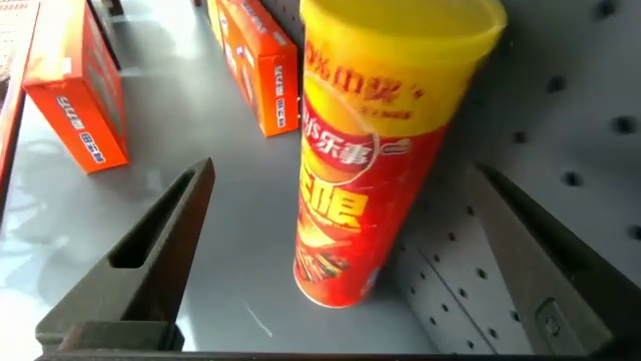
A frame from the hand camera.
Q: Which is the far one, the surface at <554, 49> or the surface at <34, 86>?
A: My answer is the surface at <34, 86>.
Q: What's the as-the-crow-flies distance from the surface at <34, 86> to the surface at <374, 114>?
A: Straight line: 28.1 centimeters.
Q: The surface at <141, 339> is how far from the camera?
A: The depth is 6.1 centimeters.
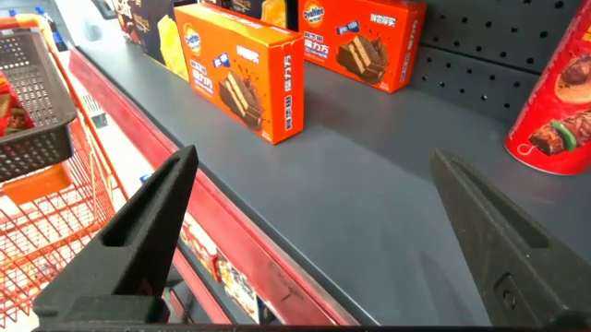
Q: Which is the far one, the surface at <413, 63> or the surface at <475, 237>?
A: My answer is the surface at <413, 63>.
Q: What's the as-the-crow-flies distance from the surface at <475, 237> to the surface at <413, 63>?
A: Straight line: 39.3 centimeters.
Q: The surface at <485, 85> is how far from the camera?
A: The depth is 37.7 centimeters.
